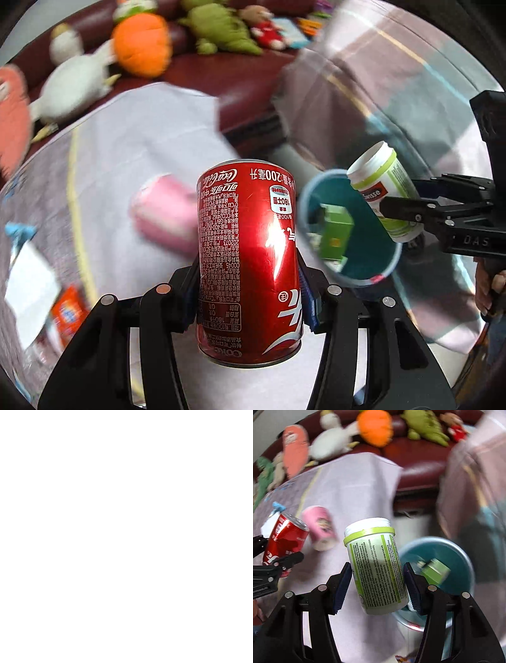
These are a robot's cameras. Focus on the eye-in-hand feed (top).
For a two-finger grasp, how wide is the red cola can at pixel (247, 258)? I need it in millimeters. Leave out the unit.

46

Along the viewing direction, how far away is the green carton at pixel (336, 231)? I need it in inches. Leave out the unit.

14.6

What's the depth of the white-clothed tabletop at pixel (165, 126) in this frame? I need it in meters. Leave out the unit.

0.292

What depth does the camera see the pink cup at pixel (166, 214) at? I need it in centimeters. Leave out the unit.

15.7

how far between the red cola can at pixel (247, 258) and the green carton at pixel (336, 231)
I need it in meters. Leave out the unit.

0.348

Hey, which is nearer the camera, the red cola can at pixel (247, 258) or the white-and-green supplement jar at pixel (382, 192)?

red cola can

